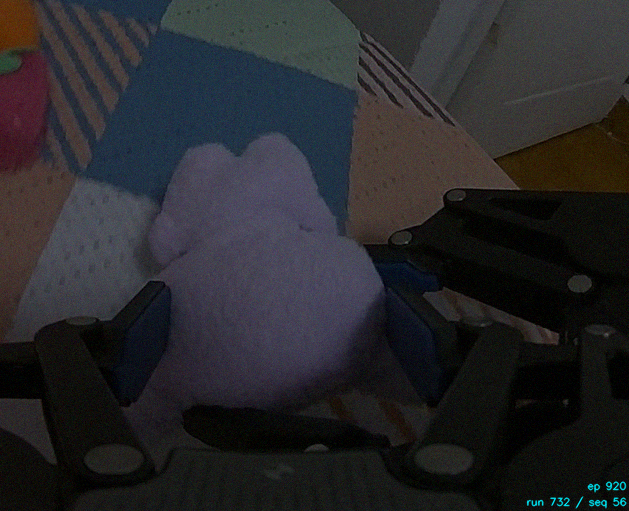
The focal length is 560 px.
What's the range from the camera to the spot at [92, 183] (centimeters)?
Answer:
About 24.1 centimeters
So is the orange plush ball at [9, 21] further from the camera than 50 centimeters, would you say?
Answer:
No
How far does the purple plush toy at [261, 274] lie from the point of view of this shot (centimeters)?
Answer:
About 15.1 centimeters
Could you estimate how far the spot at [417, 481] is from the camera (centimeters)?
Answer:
About 6.1 centimeters
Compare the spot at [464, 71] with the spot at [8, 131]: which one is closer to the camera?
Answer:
The spot at [8, 131]
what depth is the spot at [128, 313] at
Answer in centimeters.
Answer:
About 12.6 centimeters
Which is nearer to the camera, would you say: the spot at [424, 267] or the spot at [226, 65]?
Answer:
The spot at [424, 267]
